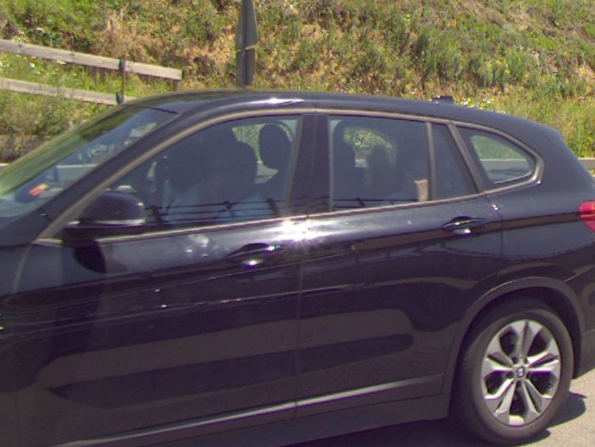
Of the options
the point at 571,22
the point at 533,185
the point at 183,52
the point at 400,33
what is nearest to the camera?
the point at 533,185

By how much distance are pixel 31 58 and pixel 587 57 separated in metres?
15.1

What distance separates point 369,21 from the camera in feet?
63.9

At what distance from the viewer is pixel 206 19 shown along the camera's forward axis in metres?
17.1

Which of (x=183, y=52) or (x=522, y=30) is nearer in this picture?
(x=183, y=52)

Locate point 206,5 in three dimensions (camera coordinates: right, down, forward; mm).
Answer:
(-1815, -4246, 17289)

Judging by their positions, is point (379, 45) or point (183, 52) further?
point (379, 45)

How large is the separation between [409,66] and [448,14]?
2983 millimetres

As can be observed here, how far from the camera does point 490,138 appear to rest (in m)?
4.12

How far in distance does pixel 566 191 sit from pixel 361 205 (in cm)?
158

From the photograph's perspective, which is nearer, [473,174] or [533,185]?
[473,174]

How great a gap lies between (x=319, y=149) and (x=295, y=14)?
13.7 metres

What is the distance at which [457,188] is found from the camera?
4034 mm

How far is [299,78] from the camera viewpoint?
1545cm

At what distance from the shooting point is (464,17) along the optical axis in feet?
71.3

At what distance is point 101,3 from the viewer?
1661 centimetres

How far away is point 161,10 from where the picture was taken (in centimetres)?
1701

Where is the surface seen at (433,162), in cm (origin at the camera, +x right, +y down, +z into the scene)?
(69, -29, 422)

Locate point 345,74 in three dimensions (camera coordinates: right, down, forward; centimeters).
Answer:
(107, -313, 1844)

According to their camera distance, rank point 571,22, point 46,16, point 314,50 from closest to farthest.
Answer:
point 46,16 < point 314,50 < point 571,22

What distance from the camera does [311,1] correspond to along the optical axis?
61.9ft

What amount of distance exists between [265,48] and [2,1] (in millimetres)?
5056

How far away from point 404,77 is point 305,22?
2549mm
